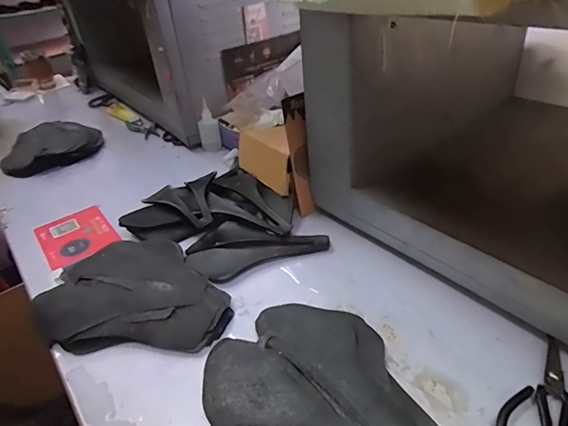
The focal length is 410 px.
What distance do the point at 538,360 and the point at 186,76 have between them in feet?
2.72

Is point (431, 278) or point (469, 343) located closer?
point (469, 343)

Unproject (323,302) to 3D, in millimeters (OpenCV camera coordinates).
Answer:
(55, 124, 569)

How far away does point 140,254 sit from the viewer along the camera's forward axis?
2.176 ft

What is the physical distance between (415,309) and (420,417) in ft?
0.51

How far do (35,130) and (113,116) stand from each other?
214 millimetres

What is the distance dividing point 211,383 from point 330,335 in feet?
0.51

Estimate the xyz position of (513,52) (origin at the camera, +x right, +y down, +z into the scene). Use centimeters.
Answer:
(43.0, -30.2, 77.1)

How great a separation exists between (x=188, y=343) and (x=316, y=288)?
0.626 feet

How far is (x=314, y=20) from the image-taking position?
554 mm

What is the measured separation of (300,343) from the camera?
502 mm

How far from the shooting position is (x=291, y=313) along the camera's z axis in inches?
21.84

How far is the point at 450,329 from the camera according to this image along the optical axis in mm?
519

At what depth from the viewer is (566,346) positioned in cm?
48.0

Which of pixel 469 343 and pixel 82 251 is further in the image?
pixel 82 251

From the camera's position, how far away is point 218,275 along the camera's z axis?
61.9 cm

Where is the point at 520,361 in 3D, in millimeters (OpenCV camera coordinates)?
(267, 168, 463)

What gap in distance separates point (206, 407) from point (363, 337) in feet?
0.66

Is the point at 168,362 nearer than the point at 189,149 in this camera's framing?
Yes

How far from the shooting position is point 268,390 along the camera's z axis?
454 millimetres

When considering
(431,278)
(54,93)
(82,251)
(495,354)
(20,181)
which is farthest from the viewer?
(54,93)

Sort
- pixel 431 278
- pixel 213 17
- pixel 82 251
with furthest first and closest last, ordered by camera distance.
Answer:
pixel 213 17, pixel 82 251, pixel 431 278

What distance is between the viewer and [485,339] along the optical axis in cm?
49.7
